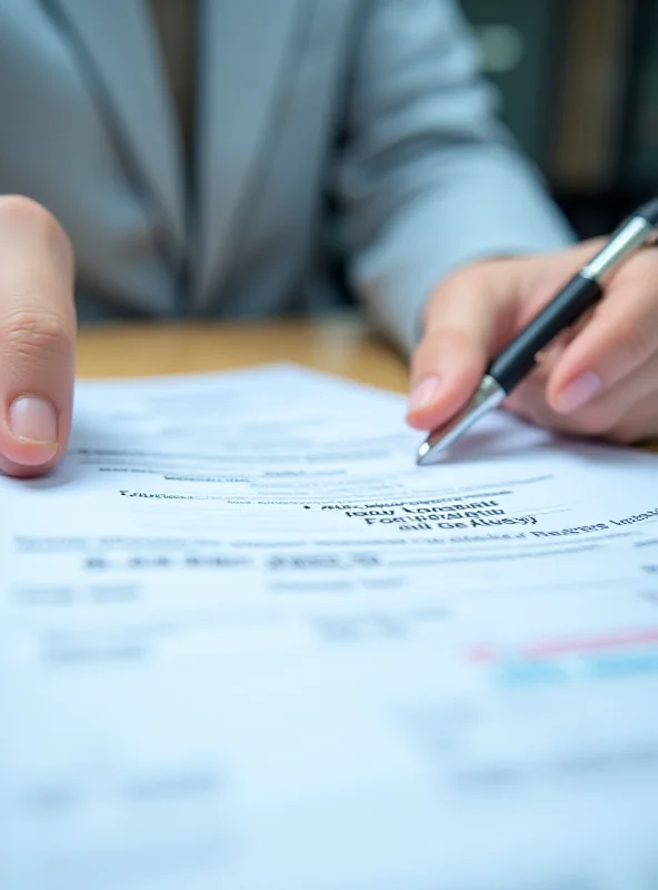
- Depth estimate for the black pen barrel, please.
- 14.8 inches
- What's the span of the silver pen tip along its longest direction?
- 1.2 inches
